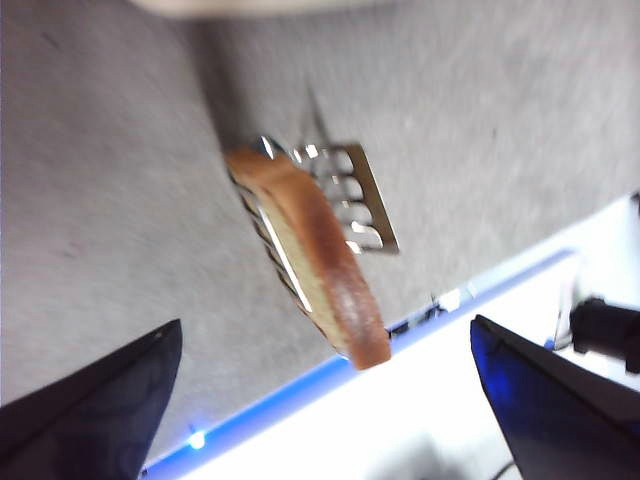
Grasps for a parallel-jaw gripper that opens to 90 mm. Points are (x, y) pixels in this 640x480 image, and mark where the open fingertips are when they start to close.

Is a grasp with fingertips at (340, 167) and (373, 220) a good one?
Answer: No

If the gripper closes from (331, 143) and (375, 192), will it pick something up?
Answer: No

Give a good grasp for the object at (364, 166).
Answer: [[328, 201], [383, 188]]

